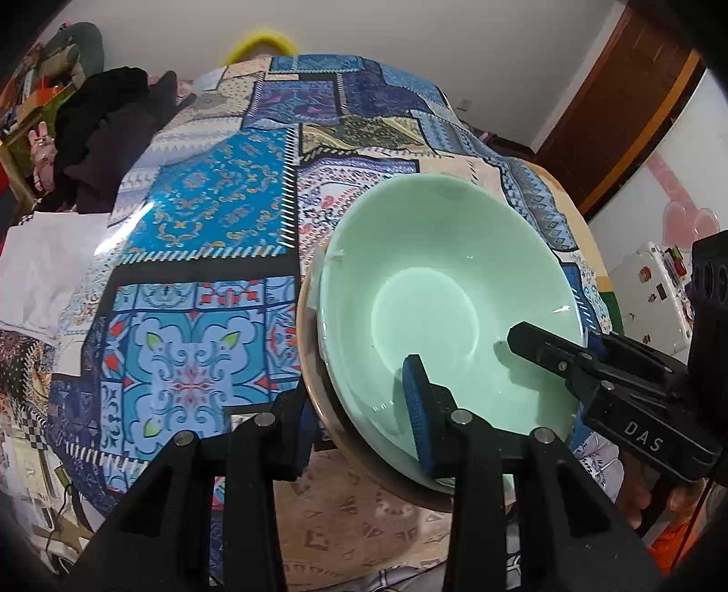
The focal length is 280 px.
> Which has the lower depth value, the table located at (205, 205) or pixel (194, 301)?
Pixel (194, 301).
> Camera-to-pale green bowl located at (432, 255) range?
6.1 inches.
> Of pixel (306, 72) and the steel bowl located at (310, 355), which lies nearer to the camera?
The steel bowl located at (310, 355).
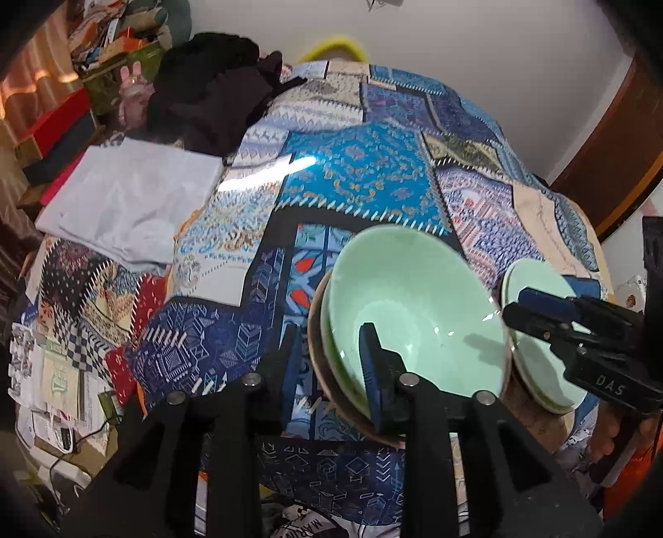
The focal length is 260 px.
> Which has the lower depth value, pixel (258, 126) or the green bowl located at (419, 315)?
The green bowl located at (419, 315).
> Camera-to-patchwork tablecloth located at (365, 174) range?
12.3 inches.
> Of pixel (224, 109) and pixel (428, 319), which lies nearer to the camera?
Pixel (428, 319).
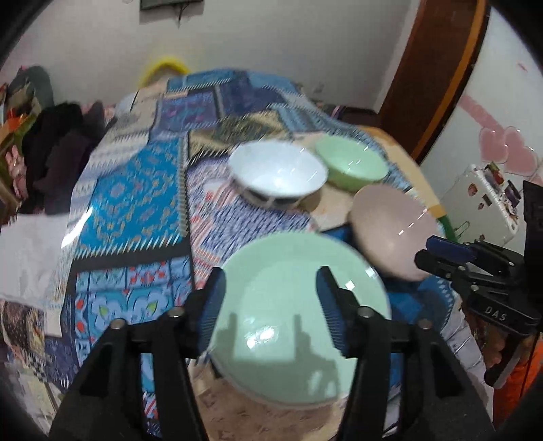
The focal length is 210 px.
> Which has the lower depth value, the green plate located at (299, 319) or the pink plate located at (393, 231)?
The green plate.
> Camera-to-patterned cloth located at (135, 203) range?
11.1 inches.
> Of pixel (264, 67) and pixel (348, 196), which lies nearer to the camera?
Pixel (348, 196).
